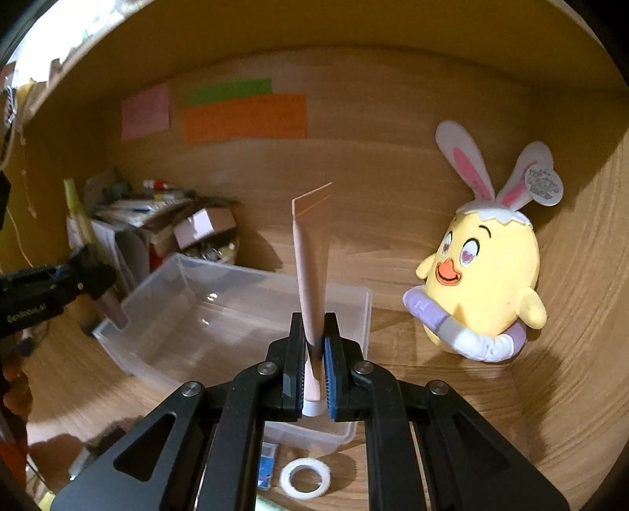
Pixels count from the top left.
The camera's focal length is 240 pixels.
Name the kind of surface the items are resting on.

A light wood-grain surface

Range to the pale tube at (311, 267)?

Measured from the camera, the pale tube at (311, 267) is 81 mm away.

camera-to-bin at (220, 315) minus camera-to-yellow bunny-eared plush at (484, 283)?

The additional distance from the camera to the bin at (220, 315), beyond the yellow bunny-eared plush at (484, 283), is 122 mm.

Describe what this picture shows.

A black gripper holds a pale pink tube in front of a clear plastic bin on a wood-grain surface, with a yellow bunny-eared plush chick on the right and a pile of clutter on the left.

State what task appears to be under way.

Moving a pale pink tube, perhaps into or out of a bin

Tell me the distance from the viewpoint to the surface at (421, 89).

From the lens, the surface at (421, 89) is about 223 mm away.

